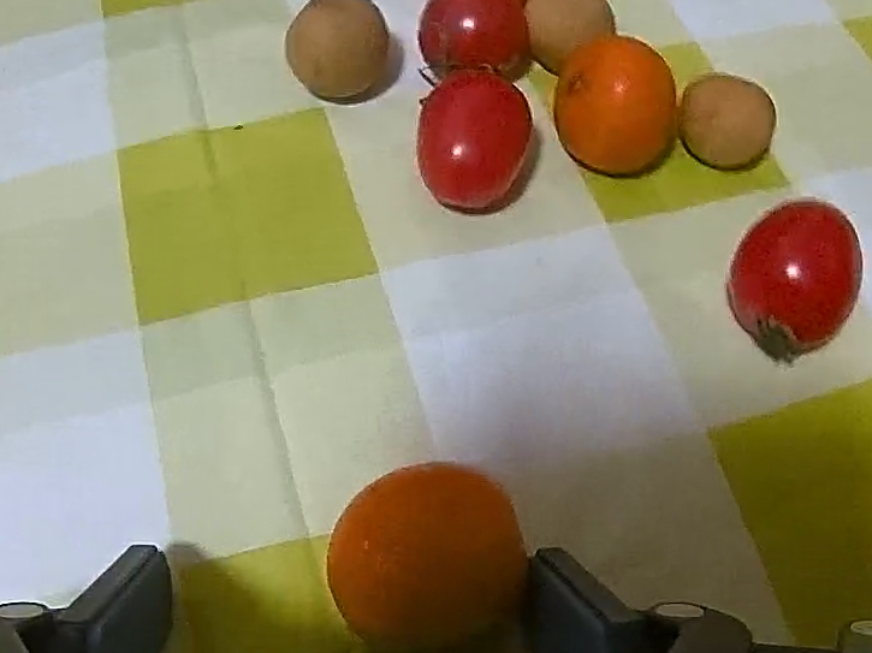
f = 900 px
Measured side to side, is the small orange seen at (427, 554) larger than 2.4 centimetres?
yep

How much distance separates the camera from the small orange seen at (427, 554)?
0.144 metres

